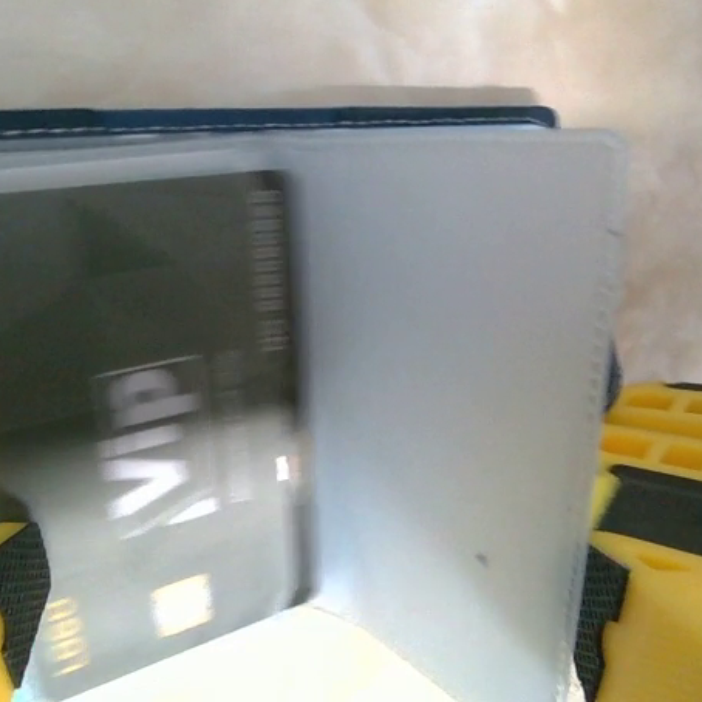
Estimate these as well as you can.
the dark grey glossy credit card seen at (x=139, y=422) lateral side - left
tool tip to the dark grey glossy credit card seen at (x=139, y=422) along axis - 1.7 centimeters
